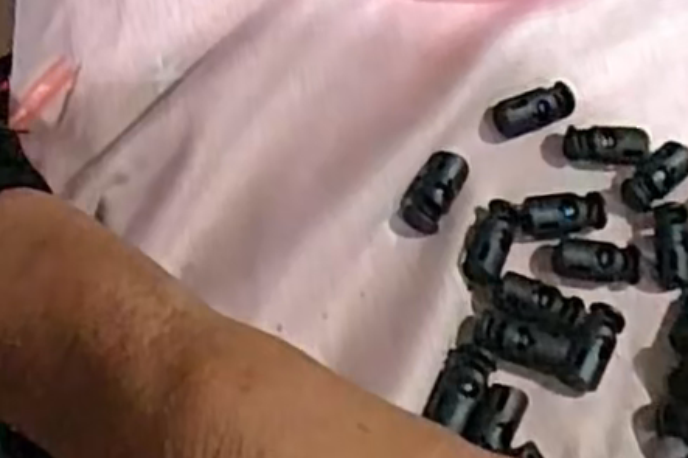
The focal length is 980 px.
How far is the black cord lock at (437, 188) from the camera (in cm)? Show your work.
Edges: (455, 153), (411, 230)
Physical size ≈ 2.9 cm
Size in pixels = sqrt((455 - 411)^2 + (230 - 153)^2) = 89 px
Distance from the camera = focal length * physical size / size in pixels = 980 * 2.9 / 89 = 31.9 cm
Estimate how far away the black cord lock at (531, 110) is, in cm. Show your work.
Edges: (490, 125), (574, 95)
Physical size ≈ 3.1 cm
Size in pixels = sqrt((574 - 490)^2 + (125 - 95)^2) = 89 px
Distance from the camera = focal length * physical size / size in pixels = 980 * 3.1 / 89 = 34.1 cm
